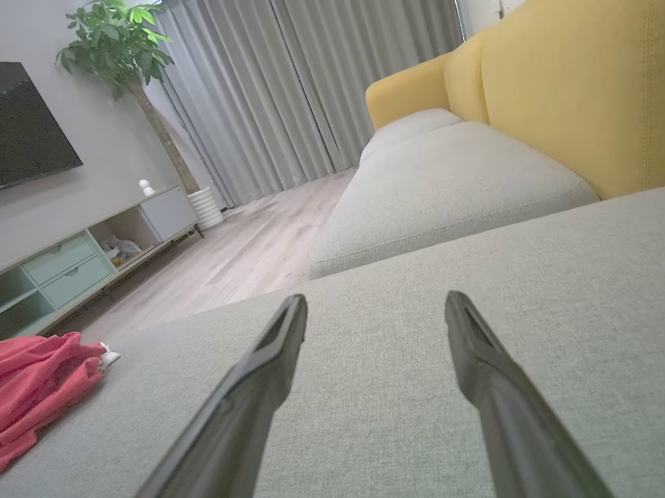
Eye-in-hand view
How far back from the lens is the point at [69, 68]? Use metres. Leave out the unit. 2.861
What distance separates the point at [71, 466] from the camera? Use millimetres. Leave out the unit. 311
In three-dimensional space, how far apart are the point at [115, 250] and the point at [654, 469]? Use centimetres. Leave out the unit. 295.0
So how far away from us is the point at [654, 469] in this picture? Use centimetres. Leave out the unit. 13.3
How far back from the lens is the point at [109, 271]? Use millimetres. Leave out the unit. 2285
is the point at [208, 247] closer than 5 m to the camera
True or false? true
